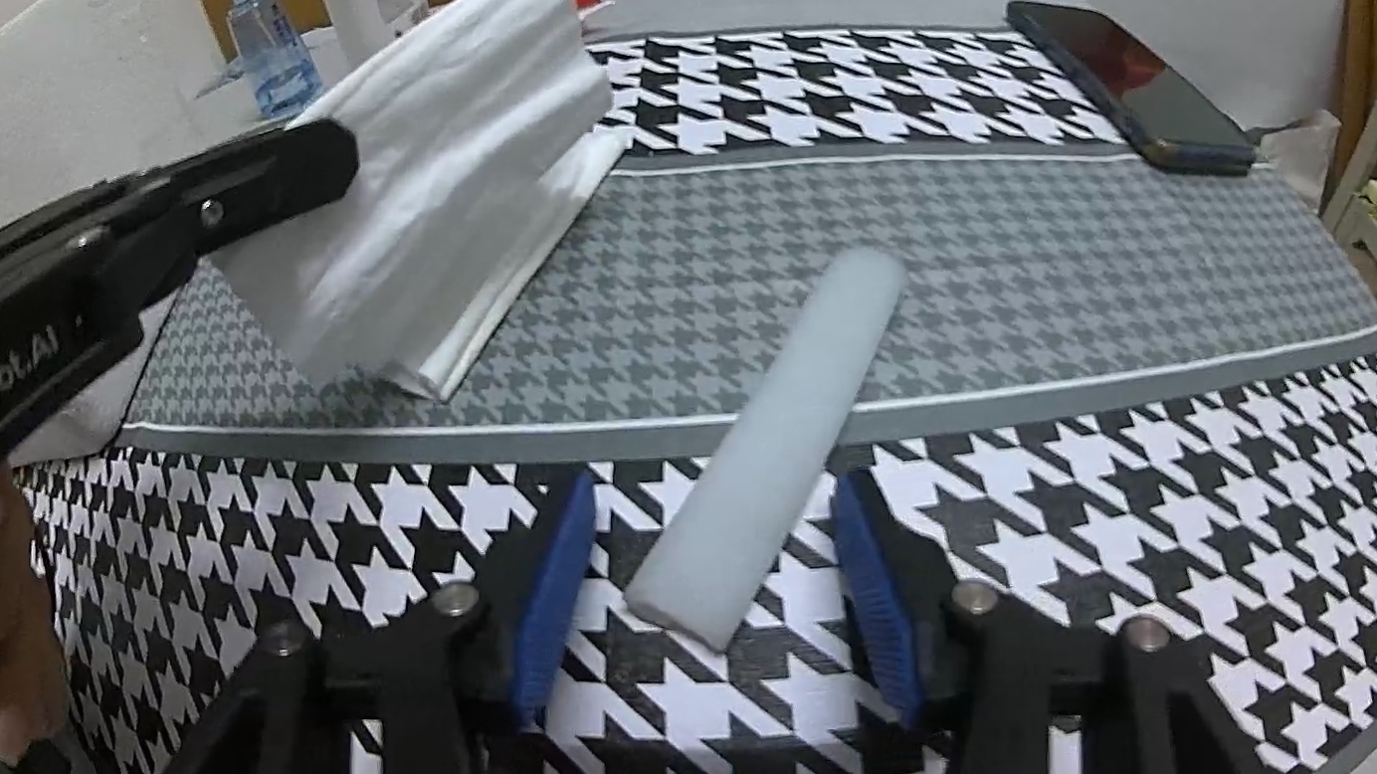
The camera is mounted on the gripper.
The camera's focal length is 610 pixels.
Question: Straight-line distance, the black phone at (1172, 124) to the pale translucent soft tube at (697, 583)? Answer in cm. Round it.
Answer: About 27 cm.

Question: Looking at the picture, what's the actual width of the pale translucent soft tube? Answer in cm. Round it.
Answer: About 2 cm.

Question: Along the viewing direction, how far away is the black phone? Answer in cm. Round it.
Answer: About 21 cm.

